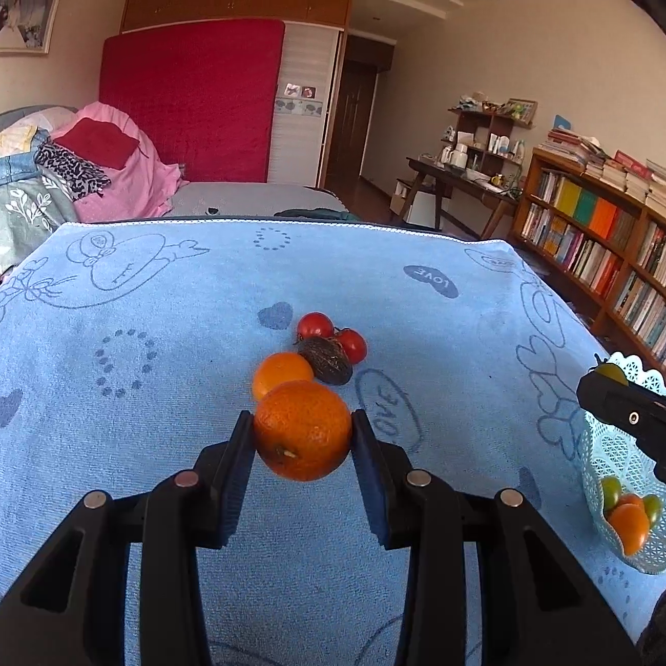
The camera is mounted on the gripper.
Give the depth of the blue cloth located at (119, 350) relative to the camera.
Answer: 21 cm.
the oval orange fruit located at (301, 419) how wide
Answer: 3 cm.
